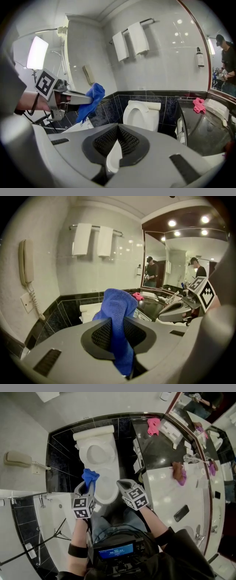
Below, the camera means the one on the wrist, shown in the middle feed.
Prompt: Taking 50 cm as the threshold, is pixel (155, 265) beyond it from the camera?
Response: Yep.

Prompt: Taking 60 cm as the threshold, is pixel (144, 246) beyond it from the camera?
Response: Yep.

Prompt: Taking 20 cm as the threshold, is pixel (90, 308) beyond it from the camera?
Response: Yep.

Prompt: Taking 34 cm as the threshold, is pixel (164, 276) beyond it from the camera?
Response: Yep.

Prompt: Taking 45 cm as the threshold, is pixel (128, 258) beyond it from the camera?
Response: Yep.

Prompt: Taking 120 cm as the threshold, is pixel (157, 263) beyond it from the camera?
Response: Nope.

